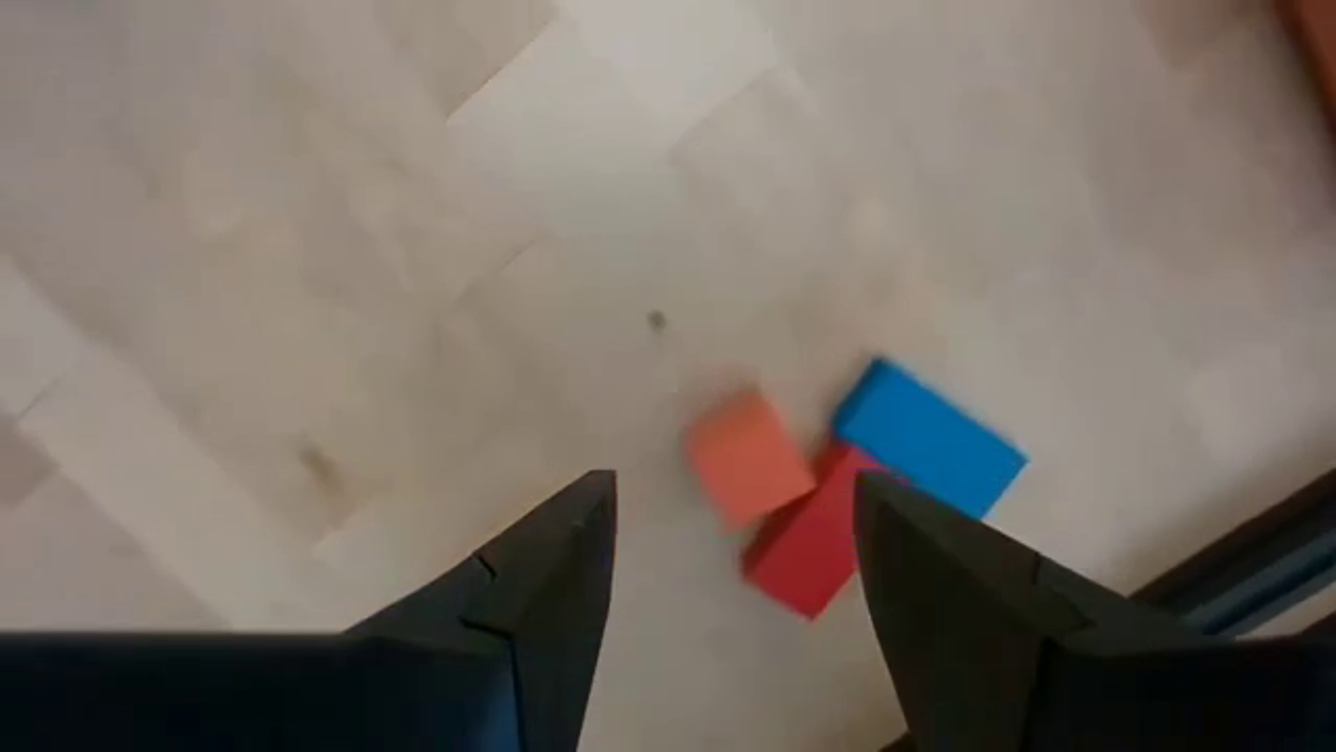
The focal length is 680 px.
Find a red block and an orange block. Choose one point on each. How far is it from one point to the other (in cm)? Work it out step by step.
Red block: at (810, 537), depth ≈ 23.0 cm
Orange block: at (746, 454), depth ≈ 20.7 cm
Gap across the image ≈ 3.9 cm
Depth gap = 23.0 − 20.7 = 2.3 cm
Total distance = √(gap across the image² + depth gap²) = √(3.9² + 2.3²) = 4.5 cm
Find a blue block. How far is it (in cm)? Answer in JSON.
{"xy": [932, 437], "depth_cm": 22.2}
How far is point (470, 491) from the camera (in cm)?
24.1
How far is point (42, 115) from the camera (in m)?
0.211
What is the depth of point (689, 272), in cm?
22.4
